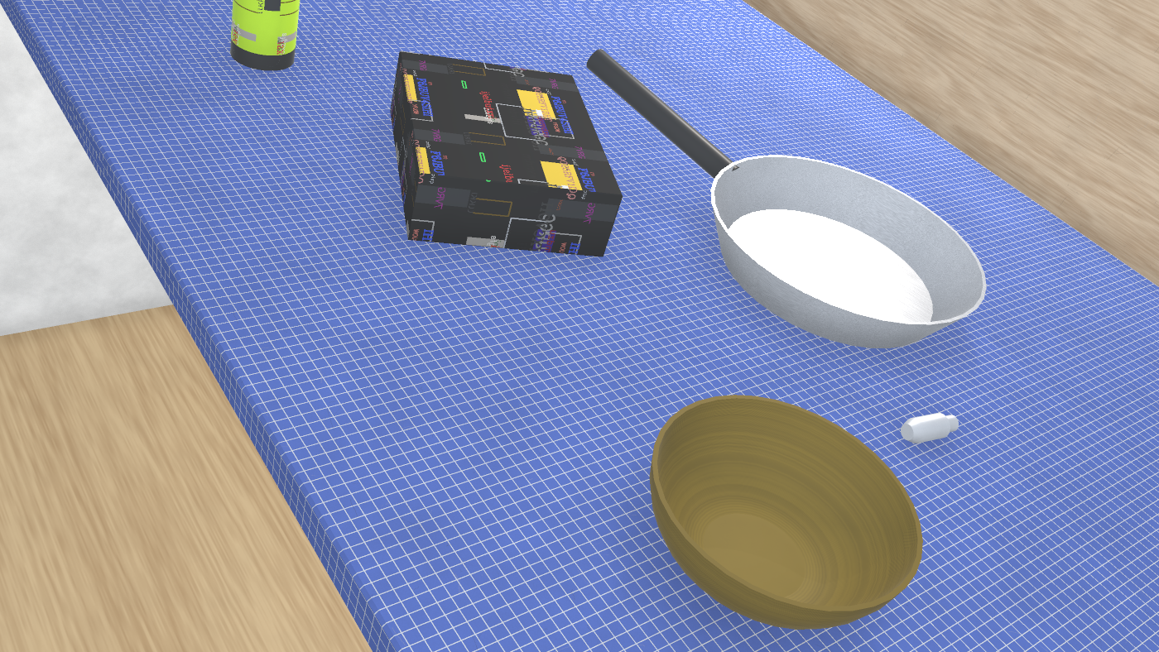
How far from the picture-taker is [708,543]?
0.626 metres

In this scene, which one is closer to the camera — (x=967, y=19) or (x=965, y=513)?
(x=965, y=513)

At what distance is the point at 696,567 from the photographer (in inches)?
21.71

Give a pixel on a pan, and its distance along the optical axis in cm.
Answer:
[823, 237], 95.1 cm

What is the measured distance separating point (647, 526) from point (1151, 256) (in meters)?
0.702

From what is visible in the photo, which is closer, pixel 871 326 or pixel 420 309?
pixel 420 309

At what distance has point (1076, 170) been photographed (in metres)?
1.096

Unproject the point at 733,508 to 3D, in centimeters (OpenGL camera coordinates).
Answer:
(9.5, -11.2, -65.3)

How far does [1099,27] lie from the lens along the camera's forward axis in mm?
1049

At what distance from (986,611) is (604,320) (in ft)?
1.047

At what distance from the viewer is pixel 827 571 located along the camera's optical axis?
62.9 cm

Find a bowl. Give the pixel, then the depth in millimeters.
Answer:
(781, 513), 659 millimeters

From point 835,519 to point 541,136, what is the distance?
38.4 cm

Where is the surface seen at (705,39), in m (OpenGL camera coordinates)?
(0.151, 0.343, -1.267)

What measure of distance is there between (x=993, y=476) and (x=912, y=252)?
0.870ft

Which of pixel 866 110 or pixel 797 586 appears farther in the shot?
pixel 866 110

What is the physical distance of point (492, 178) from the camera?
780mm

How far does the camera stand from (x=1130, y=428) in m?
0.843

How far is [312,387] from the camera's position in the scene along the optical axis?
25.59 inches
